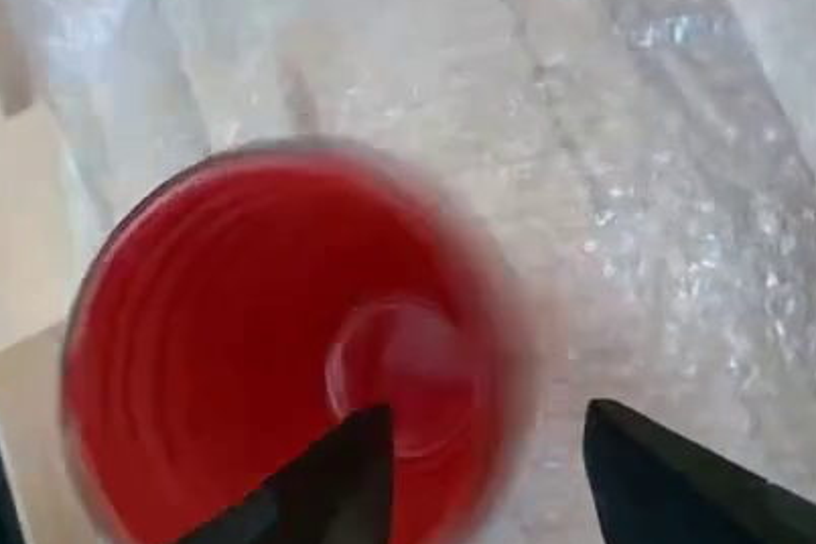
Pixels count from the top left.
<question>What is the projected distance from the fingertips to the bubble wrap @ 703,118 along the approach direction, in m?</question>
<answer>0.109 meters</answer>
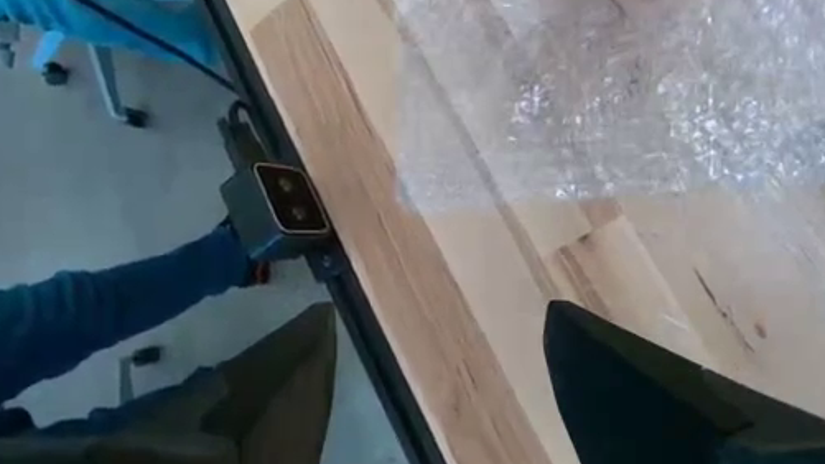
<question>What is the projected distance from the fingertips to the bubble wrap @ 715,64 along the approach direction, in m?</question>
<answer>0.149 meters</answer>
